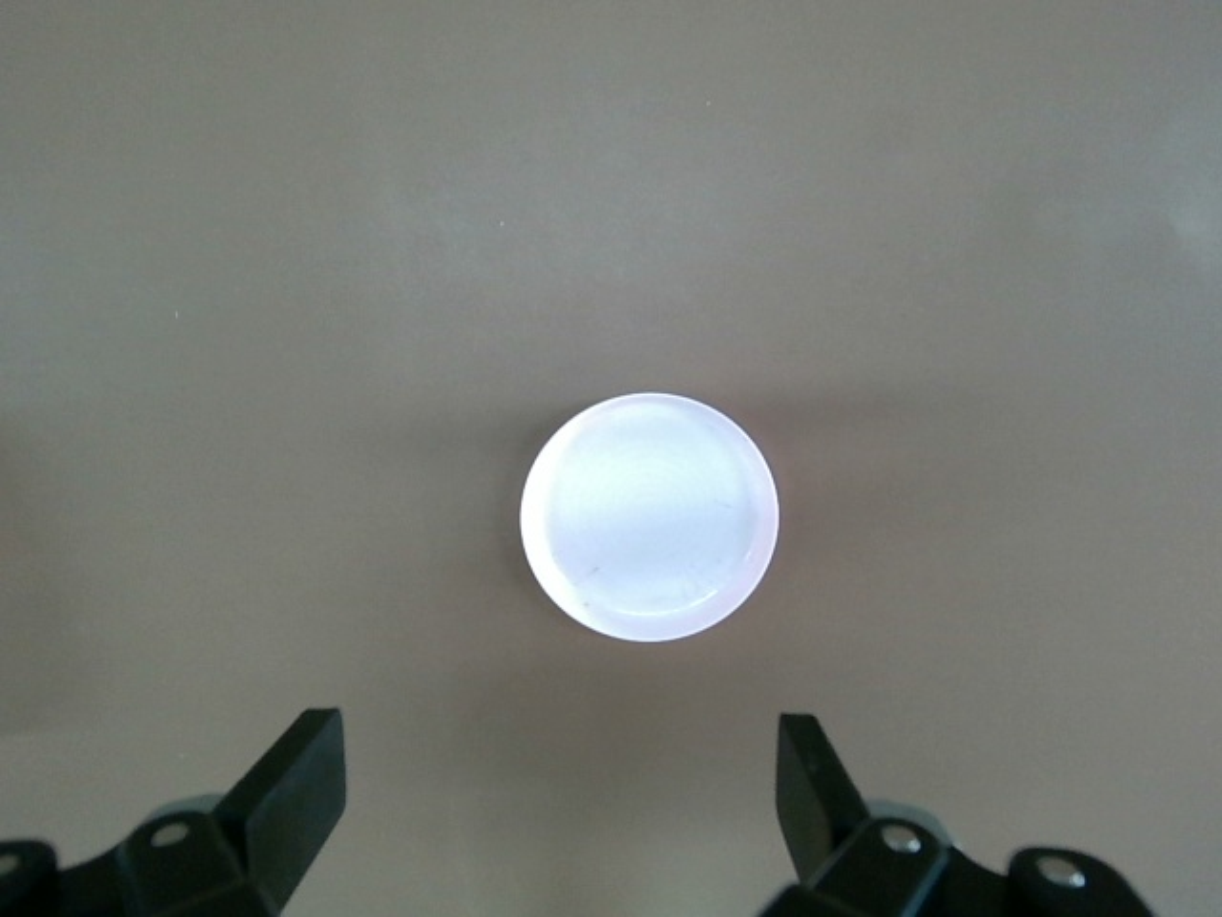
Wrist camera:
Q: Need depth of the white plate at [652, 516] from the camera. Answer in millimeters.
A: 546 mm.
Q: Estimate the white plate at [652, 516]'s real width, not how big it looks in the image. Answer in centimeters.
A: 18.5 cm.
